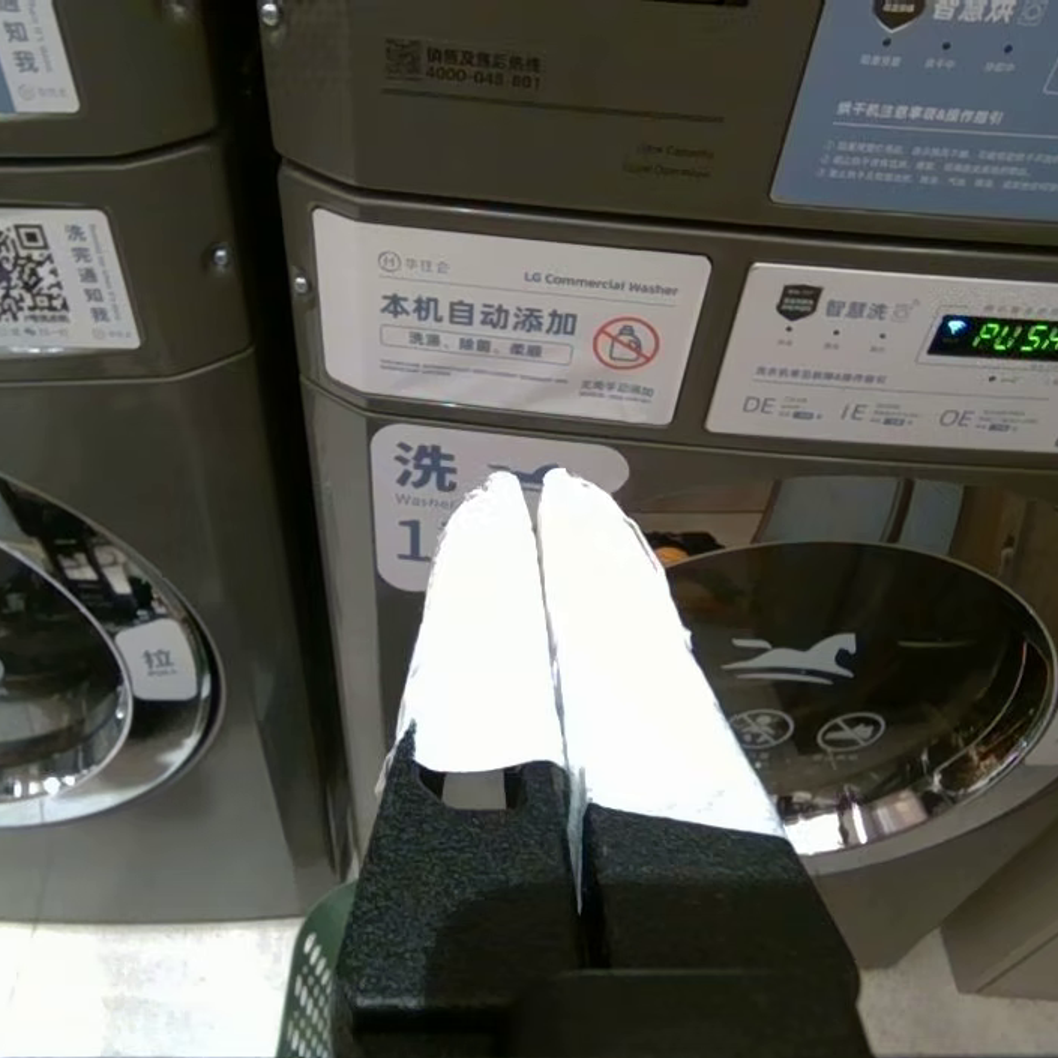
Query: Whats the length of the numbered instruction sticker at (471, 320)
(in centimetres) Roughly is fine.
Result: about 19 cm
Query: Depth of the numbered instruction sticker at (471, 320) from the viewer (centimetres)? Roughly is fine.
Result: about 50 cm
